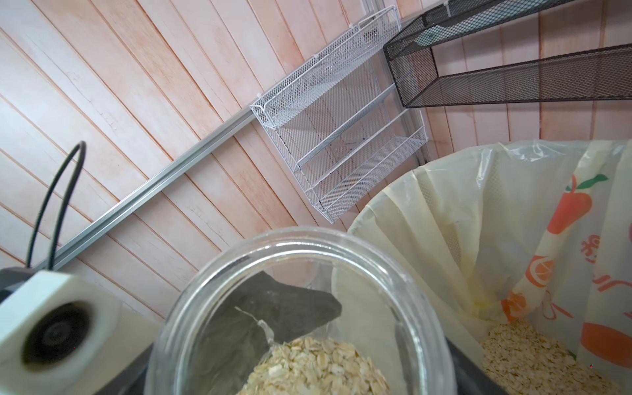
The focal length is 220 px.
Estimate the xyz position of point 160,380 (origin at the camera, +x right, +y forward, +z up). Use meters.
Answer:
(-0.042, 0.065, -0.051)

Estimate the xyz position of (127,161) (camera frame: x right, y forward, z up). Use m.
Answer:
(-0.367, 0.462, 0.066)

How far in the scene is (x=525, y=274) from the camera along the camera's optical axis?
0.27 meters

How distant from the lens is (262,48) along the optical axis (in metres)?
0.50

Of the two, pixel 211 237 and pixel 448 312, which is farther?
pixel 211 237

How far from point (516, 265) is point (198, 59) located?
627mm

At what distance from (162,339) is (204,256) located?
1.834 ft

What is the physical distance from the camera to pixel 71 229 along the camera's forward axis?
45.8 centimetres

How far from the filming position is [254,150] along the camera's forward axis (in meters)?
0.55

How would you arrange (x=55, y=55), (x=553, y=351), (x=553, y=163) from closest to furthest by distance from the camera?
(x=553, y=163) < (x=553, y=351) < (x=55, y=55)

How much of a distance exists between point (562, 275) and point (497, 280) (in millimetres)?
71

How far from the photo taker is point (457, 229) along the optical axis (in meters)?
0.29

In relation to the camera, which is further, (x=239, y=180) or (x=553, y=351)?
(x=239, y=180)

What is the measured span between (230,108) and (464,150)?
1.493ft

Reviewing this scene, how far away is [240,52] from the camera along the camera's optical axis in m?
0.49

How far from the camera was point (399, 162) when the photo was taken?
591mm

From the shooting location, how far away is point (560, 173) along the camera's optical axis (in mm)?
200

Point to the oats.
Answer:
(318,366)
